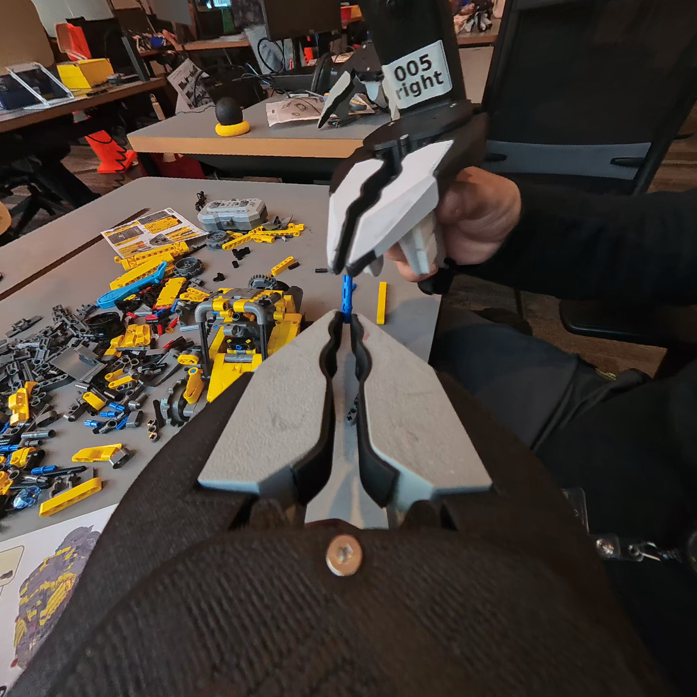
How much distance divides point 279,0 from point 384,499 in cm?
137.4

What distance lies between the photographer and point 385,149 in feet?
0.642

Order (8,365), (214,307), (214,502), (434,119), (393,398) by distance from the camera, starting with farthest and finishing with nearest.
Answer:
(8,365), (214,307), (434,119), (393,398), (214,502)

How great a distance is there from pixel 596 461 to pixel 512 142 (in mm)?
983

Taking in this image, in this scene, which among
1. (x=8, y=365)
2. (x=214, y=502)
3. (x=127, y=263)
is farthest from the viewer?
(x=127, y=263)

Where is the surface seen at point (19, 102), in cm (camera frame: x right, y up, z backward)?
(-151.3, 112.7, -136.4)

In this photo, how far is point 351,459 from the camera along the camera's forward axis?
236mm

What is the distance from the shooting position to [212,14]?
349.0 centimetres

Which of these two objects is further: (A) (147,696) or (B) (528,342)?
(B) (528,342)

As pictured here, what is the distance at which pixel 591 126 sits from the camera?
784 mm

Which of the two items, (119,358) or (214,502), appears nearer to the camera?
(214,502)

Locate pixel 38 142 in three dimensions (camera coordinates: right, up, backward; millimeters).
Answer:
(-1418, 942, -1360)

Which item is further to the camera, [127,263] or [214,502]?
[127,263]

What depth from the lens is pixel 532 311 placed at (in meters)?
1.275

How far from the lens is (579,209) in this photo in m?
0.252

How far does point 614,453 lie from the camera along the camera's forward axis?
0.688ft

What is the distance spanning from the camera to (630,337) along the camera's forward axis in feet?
1.126

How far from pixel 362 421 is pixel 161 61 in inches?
250.64

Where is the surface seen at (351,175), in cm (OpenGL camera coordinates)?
(0.2, 11.1, -19.1)

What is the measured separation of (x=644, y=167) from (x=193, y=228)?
1143 millimetres

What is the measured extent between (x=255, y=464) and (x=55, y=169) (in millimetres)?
2549

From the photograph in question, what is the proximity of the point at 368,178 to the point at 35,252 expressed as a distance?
0.640 metres

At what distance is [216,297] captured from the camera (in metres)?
0.241
